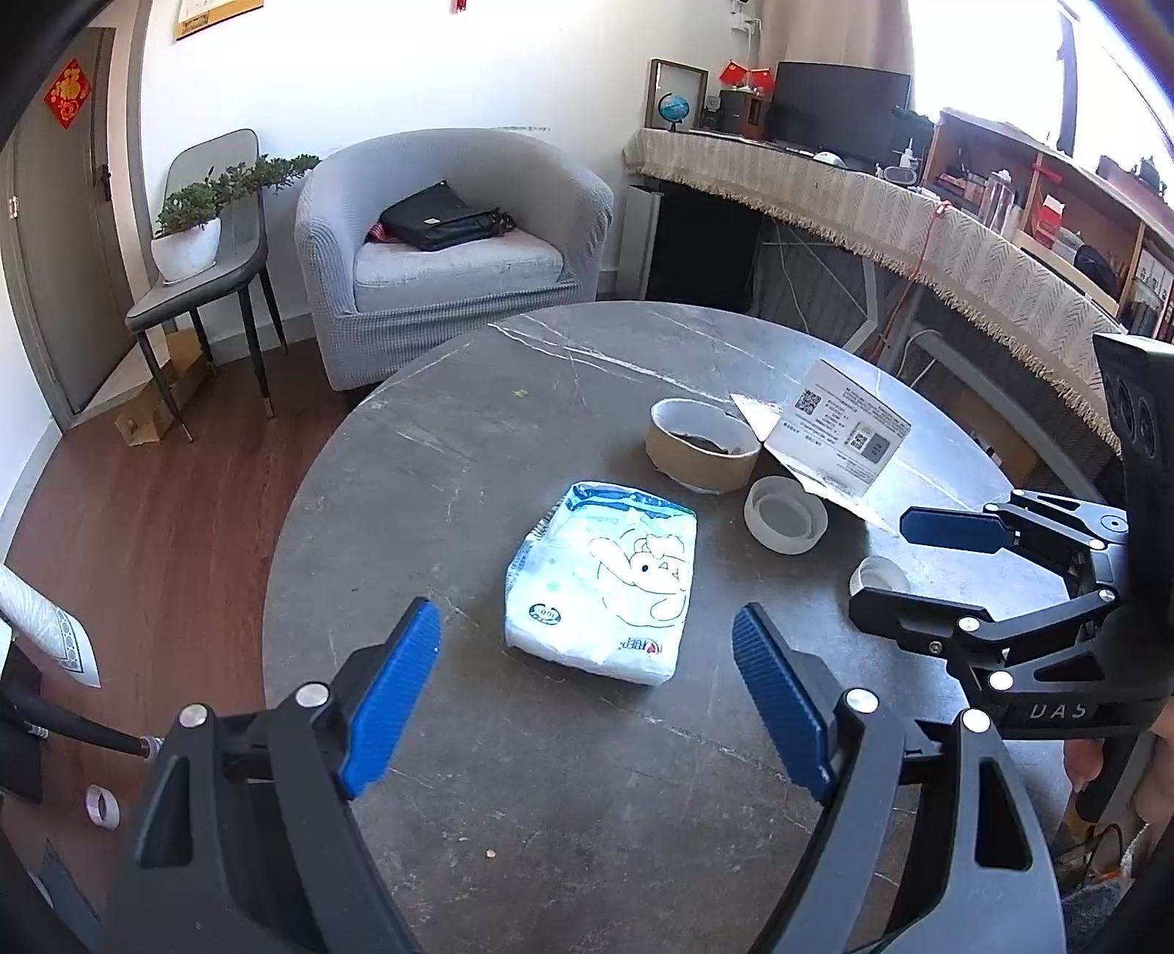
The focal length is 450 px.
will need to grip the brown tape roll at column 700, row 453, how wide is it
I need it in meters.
Roughly 0.054 meters.

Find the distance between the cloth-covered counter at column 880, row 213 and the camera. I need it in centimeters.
I'd estimate 64.1 centimeters.

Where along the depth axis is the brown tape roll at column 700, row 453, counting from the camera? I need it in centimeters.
Maybe 19.7 centimeters.

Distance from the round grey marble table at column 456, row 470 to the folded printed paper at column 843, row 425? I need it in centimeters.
18.9 centimeters

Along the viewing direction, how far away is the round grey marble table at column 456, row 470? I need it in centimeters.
Roughly 20.6 centimeters from the viewpoint.

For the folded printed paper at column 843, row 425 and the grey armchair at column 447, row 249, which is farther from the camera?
The grey armchair is further.

